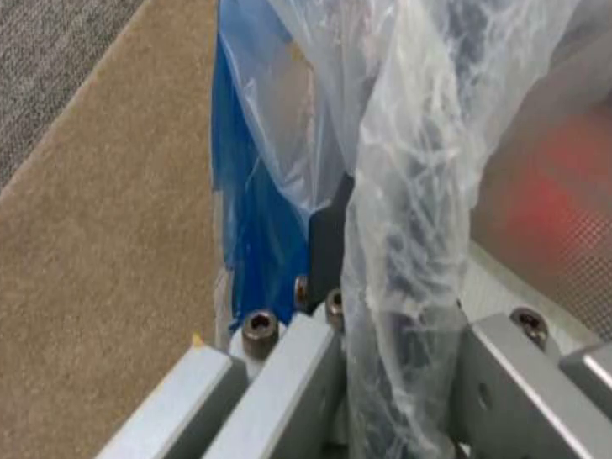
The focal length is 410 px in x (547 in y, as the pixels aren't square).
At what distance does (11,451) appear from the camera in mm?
370

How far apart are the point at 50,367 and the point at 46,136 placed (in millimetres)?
174

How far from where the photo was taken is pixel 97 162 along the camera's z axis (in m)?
0.428

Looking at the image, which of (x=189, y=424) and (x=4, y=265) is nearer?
(x=189, y=424)

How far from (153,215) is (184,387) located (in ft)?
1.221

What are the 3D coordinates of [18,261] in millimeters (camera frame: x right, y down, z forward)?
(-272, 22, 398)

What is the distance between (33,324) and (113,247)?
8.4 cm

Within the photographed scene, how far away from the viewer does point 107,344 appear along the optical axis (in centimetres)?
39.7

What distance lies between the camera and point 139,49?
460mm

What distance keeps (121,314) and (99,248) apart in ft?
0.180

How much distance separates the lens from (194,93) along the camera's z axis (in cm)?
46.0

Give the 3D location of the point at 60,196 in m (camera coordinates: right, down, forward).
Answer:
(-0.244, -0.025, 0.415)

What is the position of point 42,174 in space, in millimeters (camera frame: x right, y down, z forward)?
(-263, -42, 417)

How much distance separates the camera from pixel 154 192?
431mm

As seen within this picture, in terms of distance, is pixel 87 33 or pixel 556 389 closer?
pixel 556 389

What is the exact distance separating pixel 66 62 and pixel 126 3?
8.3cm

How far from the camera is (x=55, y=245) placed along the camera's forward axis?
1.331 ft

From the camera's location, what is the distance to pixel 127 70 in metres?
0.453

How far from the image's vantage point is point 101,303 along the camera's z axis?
40.2 centimetres

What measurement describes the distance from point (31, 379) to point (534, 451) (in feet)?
1.404

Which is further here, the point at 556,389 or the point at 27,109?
the point at 27,109
